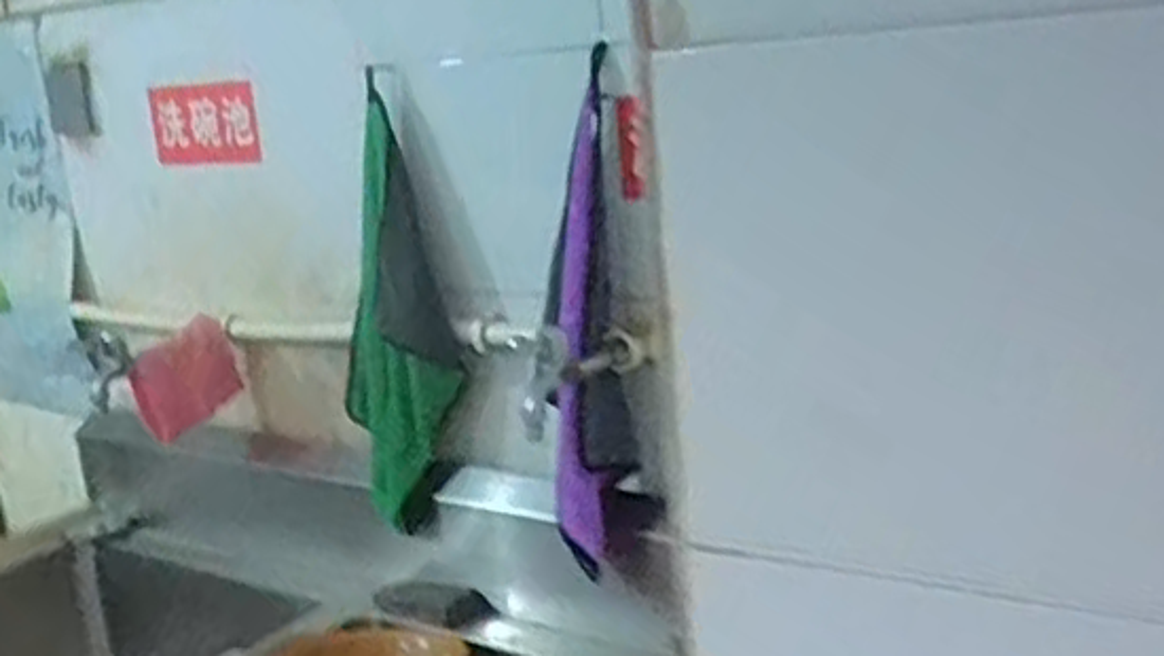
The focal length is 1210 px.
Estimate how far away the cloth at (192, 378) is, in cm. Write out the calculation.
Endpoints: (138, 413), (233, 346)
Real size ~ 14.1 cm
Size in the image = sqrt((233 - 138)**2 + (413 - 346)**2) = 116 px
Depth = focal length * real size / size in the image = 1210 * 14.1 / 116 = 147.1 cm
